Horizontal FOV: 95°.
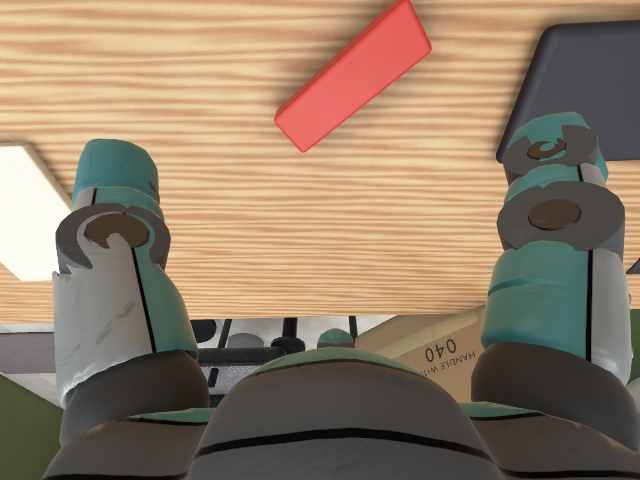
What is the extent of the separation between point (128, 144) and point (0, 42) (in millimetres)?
361

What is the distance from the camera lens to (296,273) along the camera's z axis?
0.516 m

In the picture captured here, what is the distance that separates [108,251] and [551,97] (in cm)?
40.0

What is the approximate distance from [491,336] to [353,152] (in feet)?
1.084

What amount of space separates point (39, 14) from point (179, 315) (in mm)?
387

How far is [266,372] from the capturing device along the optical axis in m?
0.034

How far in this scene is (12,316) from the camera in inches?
23.94

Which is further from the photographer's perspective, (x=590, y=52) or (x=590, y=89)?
(x=590, y=89)

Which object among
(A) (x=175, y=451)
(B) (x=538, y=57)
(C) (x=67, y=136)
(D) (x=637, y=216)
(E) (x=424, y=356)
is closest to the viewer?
(A) (x=175, y=451)

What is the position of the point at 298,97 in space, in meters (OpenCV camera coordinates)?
(-0.022, -0.143, 0.291)

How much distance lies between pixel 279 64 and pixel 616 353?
335 mm

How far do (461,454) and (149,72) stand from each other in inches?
15.41

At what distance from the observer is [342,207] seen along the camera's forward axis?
42.1 cm

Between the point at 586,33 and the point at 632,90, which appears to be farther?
the point at 632,90

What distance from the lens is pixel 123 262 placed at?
65 mm

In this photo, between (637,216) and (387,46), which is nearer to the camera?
(387,46)

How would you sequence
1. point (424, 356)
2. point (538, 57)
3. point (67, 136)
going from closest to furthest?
point (538, 57) → point (67, 136) → point (424, 356)

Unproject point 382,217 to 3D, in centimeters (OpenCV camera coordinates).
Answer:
(9.3, -3.3, 43.3)

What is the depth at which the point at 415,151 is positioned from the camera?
36.3 cm

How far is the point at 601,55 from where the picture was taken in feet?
0.903

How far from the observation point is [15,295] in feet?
1.839

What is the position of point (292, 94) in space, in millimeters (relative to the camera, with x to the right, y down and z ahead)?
(-30, -160, 320)

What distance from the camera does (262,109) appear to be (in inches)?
13.01
